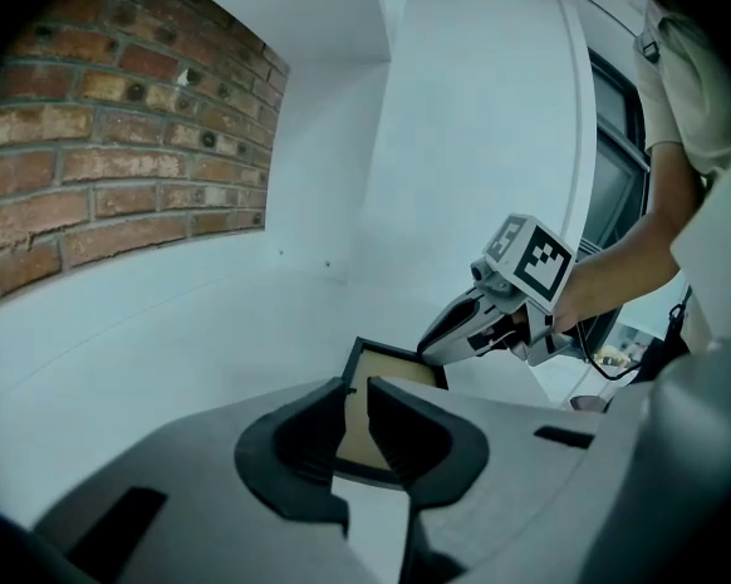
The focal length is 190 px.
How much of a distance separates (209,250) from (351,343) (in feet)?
0.997

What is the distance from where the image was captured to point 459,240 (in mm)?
404

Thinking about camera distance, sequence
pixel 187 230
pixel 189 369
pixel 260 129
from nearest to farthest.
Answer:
pixel 189 369 < pixel 187 230 < pixel 260 129

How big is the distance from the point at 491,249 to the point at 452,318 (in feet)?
0.328

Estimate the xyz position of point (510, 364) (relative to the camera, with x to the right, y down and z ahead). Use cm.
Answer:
(24.1, 12.3, 26.4)

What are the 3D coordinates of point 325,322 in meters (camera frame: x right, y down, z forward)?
(-0.059, 0.046, 0.279)

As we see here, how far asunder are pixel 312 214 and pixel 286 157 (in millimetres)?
151

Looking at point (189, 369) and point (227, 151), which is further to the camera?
point (227, 151)

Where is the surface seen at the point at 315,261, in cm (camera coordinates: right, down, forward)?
(-11.8, -7.2, 43.9)

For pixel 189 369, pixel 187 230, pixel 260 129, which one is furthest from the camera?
pixel 260 129

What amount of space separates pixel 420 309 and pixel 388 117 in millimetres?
437

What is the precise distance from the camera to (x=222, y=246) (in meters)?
0.310

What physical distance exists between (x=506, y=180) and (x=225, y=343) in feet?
1.989

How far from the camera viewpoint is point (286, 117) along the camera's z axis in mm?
321

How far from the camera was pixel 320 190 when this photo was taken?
1.235 ft

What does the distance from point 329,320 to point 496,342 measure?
0.729 feet

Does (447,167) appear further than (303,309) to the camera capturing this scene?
Yes

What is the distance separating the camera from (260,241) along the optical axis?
412mm

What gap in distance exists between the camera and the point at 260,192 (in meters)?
0.468

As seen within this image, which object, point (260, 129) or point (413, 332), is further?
point (260, 129)

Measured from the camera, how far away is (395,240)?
16.57 inches

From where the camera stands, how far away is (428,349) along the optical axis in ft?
0.691

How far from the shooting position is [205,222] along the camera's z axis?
32.9 centimetres
